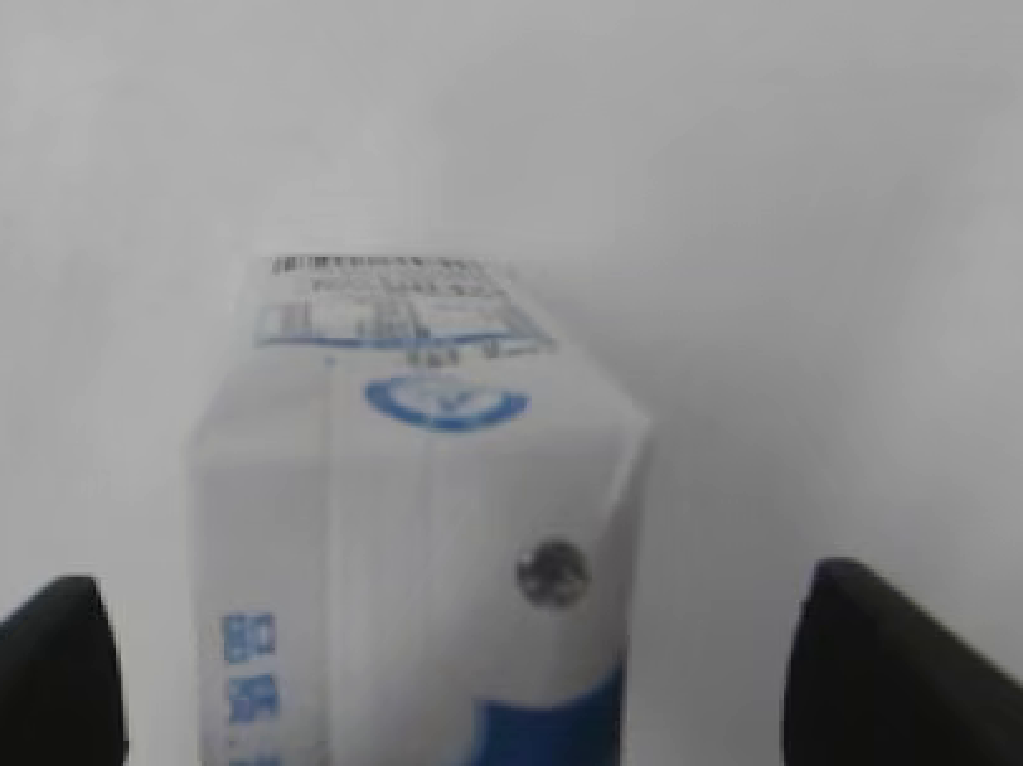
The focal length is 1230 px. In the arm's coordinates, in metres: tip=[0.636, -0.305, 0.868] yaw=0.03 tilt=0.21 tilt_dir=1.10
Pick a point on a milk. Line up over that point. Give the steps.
Milk: at (394, 487)
Going straight down, the gripper lands at: (464, 672)
Gap right in the image ~ -0.008 m
Gap up in the image ~ 0.025 m
Image right, in the arm's axes = (cos(yaw), sin(yaw)) = (cos(0.03), sin(0.03)) = (1.000, 0.030)
Image up, in the arm's axes = (-sin(yaw), cos(yaw)) = (-0.030, 1.000)
Move = gap right * image right + gap up * image up = -0.008 * (1.000, 0.030) + 0.025 * (-0.030, 1.000) = (-0.009, 0.025) m
Goal = tip + move = (0.636, -0.305) + (-0.009, 0.025) = (0.627, -0.280) m
Length of the move = sqrt((-0.009)**2 + 0.025**2) = 0.027 m
Lined up to begin with (within 0.02 m)? 0.027 >= 0.02, so no
